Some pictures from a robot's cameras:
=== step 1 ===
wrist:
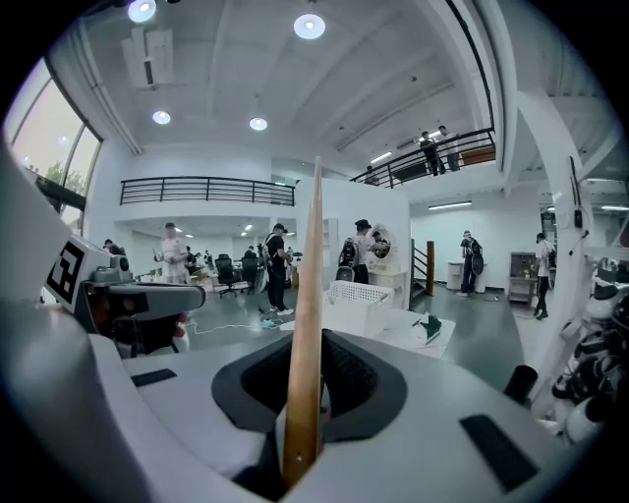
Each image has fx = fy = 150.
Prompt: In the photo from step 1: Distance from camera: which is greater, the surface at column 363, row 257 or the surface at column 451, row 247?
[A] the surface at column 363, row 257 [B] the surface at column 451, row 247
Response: [B] the surface at column 451, row 247

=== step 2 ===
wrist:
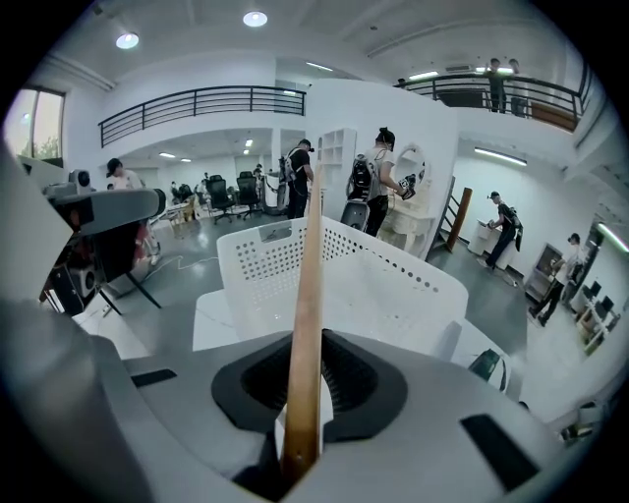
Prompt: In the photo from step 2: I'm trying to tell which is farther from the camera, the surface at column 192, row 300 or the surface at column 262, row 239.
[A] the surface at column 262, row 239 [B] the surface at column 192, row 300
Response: [B] the surface at column 192, row 300

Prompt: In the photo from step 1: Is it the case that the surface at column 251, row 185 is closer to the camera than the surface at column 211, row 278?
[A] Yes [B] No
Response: [B] No

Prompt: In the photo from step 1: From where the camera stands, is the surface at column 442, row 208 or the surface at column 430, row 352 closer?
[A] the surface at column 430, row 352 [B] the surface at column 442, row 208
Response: [A] the surface at column 430, row 352

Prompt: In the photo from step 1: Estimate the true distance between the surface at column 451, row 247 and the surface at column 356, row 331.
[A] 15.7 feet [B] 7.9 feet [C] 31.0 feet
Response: [A] 15.7 feet

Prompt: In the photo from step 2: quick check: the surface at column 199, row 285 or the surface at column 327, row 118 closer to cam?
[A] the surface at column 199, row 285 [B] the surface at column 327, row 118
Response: [A] the surface at column 199, row 285

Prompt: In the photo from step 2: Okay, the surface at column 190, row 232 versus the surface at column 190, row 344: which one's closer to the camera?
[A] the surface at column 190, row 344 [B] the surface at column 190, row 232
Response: [A] the surface at column 190, row 344

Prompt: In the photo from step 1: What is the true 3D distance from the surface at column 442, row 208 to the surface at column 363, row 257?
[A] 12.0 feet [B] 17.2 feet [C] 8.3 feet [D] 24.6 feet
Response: [A] 12.0 feet

